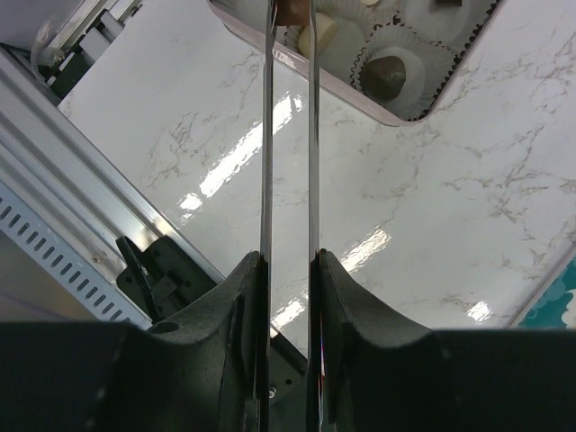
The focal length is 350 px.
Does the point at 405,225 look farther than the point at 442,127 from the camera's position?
Yes

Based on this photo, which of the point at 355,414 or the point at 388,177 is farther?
the point at 388,177

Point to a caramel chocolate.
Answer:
(290,8)

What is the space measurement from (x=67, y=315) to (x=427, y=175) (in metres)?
0.377

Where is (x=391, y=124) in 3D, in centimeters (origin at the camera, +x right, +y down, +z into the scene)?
(8.0, -7.5, 28.7)

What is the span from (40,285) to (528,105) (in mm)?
481

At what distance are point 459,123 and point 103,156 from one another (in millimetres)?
314

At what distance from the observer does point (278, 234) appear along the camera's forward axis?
326 millimetres

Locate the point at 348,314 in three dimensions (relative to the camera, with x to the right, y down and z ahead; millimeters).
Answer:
(13, 23, 83)

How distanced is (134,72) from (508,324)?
41.1 centimetres

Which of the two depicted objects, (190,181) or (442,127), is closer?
(442,127)

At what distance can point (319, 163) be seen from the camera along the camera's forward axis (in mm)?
309

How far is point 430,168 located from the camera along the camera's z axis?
0.306m

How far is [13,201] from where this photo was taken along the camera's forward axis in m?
0.328

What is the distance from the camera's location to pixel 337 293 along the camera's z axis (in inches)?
3.84

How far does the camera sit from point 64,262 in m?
0.340

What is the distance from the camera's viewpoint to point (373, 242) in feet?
1.061

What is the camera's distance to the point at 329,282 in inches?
4.27
